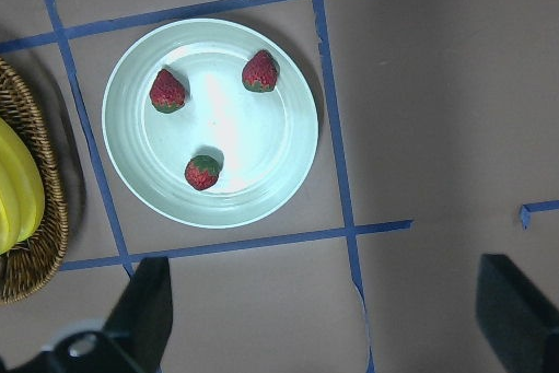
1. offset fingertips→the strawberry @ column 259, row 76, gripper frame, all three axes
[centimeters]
Left 4.0 cm, up 3.7 cm, forward 28.9 cm
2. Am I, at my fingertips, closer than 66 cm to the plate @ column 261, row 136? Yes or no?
Yes
